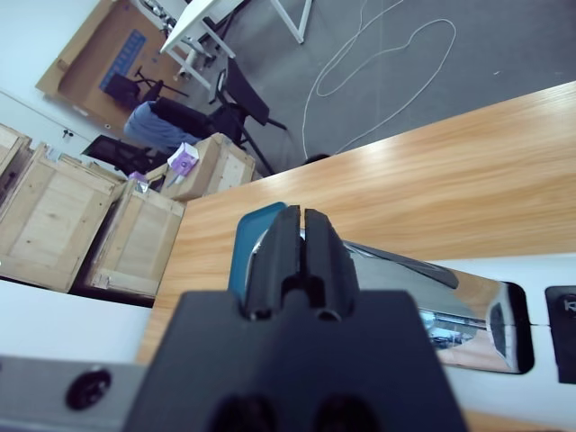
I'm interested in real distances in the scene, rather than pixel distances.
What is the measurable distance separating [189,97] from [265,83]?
6.078 feet

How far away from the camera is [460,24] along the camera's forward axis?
1526 mm

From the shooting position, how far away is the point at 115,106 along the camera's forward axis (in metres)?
3.908

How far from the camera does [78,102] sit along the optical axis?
358.3 centimetres

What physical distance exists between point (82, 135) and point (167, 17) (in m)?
2.081

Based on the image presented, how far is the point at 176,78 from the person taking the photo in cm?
449.5

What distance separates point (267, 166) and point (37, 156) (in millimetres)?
1293

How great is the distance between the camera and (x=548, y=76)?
1.119 metres

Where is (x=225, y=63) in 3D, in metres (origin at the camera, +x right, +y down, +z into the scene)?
(-0.972, -2.295, 3.699)

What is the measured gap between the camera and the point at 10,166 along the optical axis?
32.08 inches

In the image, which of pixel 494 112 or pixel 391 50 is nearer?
pixel 494 112

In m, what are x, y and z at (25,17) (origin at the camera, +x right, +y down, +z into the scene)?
(-3.383, -2.649, 3.068)

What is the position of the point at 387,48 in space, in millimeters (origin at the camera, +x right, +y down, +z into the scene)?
(632, -1242, 1827)

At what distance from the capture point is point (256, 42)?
11.025ft

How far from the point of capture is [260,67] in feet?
9.776

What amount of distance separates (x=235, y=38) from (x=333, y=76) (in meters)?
2.779

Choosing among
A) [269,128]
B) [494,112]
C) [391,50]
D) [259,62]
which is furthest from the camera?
[259,62]

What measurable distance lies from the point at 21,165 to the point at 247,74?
2.822 metres

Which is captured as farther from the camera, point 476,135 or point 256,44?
point 256,44

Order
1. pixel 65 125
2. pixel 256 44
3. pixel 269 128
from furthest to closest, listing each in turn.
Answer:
pixel 65 125
pixel 256 44
pixel 269 128

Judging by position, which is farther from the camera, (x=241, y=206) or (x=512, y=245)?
(x=241, y=206)

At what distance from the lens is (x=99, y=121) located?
379.8 centimetres

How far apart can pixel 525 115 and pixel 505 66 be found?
1259mm
